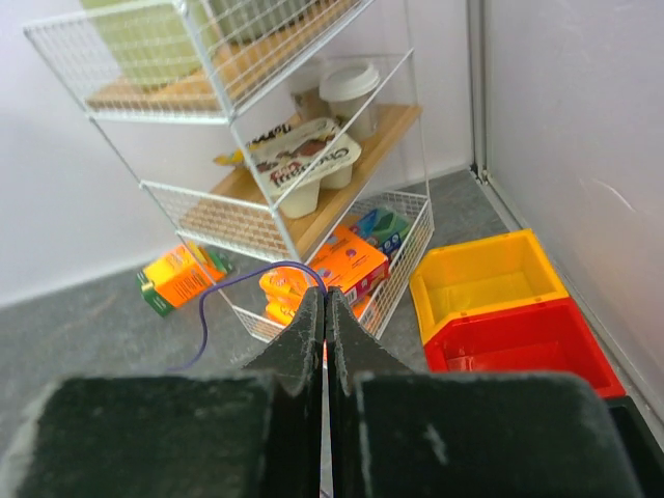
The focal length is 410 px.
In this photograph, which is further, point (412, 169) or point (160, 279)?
point (412, 169)

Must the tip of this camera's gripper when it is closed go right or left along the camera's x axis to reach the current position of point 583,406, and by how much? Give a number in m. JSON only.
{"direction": "right", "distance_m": 0.022}

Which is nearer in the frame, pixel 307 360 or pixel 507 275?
pixel 307 360

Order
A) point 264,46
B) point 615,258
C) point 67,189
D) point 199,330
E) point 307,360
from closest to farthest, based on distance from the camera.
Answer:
point 307,360, point 264,46, point 615,258, point 199,330, point 67,189

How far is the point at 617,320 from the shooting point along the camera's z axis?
0.517 meters

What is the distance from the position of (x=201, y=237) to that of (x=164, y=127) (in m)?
0.352

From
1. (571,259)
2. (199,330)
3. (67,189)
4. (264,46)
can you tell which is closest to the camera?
(264,46)

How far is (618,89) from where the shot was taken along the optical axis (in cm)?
39.7

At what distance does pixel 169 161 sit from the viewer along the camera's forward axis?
29.87 inches

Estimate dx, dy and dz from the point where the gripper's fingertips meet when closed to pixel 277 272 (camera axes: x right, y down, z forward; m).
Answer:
(-0.074, 0.015, 0.442)

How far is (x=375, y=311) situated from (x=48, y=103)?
0.632 m

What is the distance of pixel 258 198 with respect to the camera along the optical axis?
1.545ft

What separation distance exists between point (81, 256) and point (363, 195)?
2.050ft

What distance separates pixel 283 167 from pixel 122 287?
23.38 inches

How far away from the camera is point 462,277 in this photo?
1.984ft

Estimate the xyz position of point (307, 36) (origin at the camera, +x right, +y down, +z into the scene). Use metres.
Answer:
(-0.019, -0.176, 0.333)

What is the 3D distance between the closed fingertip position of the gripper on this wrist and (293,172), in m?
0.282

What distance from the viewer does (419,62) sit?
27.02 inches

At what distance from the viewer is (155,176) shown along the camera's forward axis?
2.545 ft

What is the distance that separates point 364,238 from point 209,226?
25.6cm

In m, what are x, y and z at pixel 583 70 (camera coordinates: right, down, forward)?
(0.280, -0.198, 0.442)

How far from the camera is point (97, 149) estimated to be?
727mm

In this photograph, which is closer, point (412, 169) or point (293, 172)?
point (293, 172)

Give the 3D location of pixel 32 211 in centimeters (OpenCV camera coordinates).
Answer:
(-58.8, -7.6, 79.2)

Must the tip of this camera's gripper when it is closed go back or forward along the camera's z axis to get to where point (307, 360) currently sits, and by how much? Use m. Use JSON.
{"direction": "back", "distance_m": 0.067}

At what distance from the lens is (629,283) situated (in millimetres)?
469

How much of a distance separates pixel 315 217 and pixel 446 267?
0.256 metres
